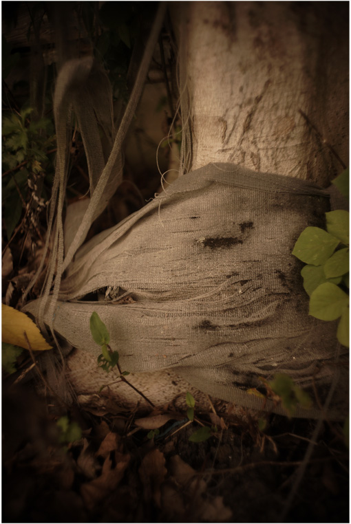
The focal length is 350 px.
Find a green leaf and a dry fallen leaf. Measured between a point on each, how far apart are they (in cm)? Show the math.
Green leaf: at (314, 246), depth ~ 40.5 cm
Dry fallen leaf: at (104, 481), depth ~ 41.9 cm
Offset across the image ~ 37.3 cm
Depth offset = 41.9 - 40.5 = 1.4 cm
Total distance = sqrt(offset across the image**2 + depth offset**2) = sqrt(37.3**2 + 1.4**2) = 37.3 cm
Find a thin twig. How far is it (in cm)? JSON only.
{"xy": [272, 463], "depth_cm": 41.4}
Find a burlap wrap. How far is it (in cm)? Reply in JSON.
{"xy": [208, 287], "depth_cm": 44.2}
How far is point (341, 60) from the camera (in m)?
0.426
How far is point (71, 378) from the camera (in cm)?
52.9
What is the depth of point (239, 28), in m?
0.405
